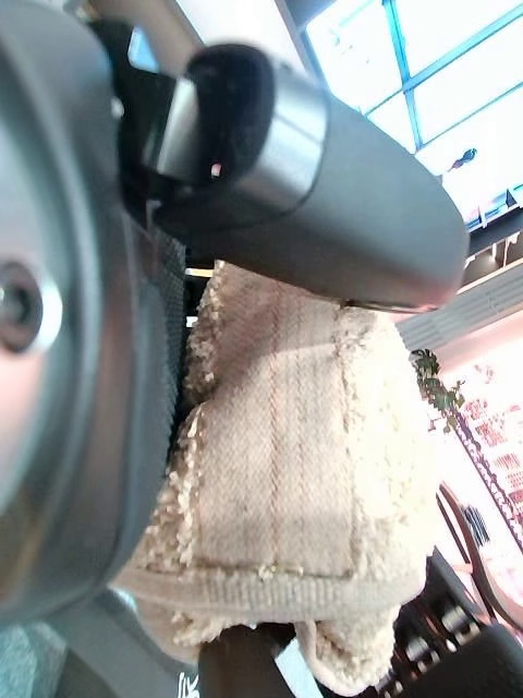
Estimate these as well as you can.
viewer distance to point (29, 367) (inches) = 1.7
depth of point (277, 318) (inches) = 3.5
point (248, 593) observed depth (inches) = 2.9
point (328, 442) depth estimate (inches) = 3.0
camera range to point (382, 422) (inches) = 3.2
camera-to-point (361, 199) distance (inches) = 2.6
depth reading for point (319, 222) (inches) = 2.5
